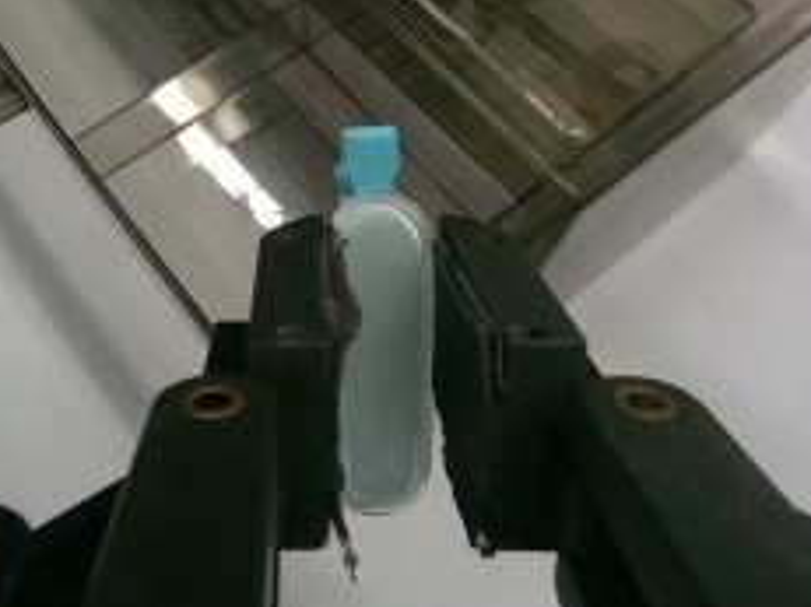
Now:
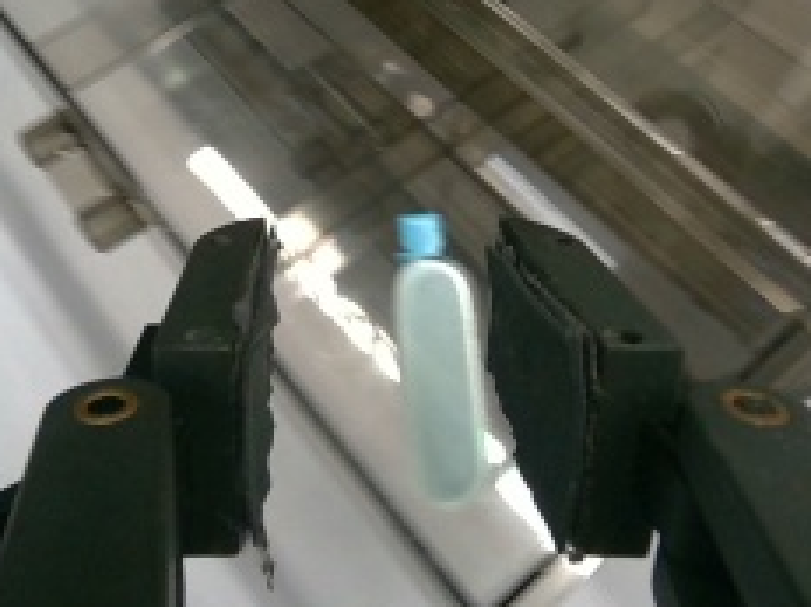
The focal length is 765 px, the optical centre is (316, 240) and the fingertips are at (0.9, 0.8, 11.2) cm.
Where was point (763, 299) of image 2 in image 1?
[526, 162]
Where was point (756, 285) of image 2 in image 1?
[522, 152]
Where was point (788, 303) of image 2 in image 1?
[543, 164]
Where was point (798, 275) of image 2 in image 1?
[555, 141]
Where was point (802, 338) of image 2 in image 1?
[551, 188]
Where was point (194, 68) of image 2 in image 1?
out of view
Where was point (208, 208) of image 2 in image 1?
[104, 97]
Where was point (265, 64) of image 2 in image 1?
out of view
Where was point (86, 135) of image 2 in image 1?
out of view
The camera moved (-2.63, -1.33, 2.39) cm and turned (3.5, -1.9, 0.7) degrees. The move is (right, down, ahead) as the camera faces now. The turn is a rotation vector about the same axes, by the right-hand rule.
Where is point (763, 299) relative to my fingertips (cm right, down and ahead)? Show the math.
In image 1: (526, 162)
Lens distortion: small
Without the rotation = (526, 162) rotated by (-3.5, 1.9, -0.7) degrees = (552, 206)
Parallax in x = 552 − 763 = -211 px
Pixels from centre = 552 − 316 = 236 px
Depth = (focal length × move right − pixels from centre × move ahead) / parallax = (765 × (-2.63) − 236 × 2.39) / (-211) = (-2011.95 − 564.04) / (-211) = -2575.99 / (-211) = 12.2 cm
Right of the camera = (x − centre x) × depth / focal length = (763 − 316) × 12.2 / 765 = 7.1 cm
Down from the camera = (y − centre y) × depth / focal length = (299 − 240) × 12.2 / 765 = 0.9 cm
Offset = (right, down, depth) − fingertips = (7.1, 0.9, 12.2) − (0.9, 0.8, 11.2) = (6.2, 0.1, 1.0) cm
Between the fingers? no
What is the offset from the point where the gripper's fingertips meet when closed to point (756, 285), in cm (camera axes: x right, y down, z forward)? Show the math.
In image 1: (522, 152)
Lens distortion: small
Without the rotation = (522, 152) rotated by (-3.5, 1.9, -0.7) degrees = (547, 196)
Parallax in x = 547 − 756 = -209 px
Pixels from centre = 547 − 316 = 231 px
Depth = (focal length × move right − pixels from centre × move ahead) / parallax = (765 × (-2.63) − 231 × 2.39) / (-209) = (-2011.95 − 552.09) / (-209) = -2564.04 / (-209) = 12.3 cm
Right of the camera = (x − centre x) × depth / focal length = (756 − 316) × 12.3 / 765 = 7.1 cm
Down from the camera = (y − centre y) × depth / focal length = (285 − 240) × 12.3 / 765 = 0.7 cm
Offset = (right, down, depth) − fingertips = (7.1, 0.7, 12.3) − (0.9, 0.8, 11.2) = (6.2, -0.1, 1.1) cm
Between the fingers? no
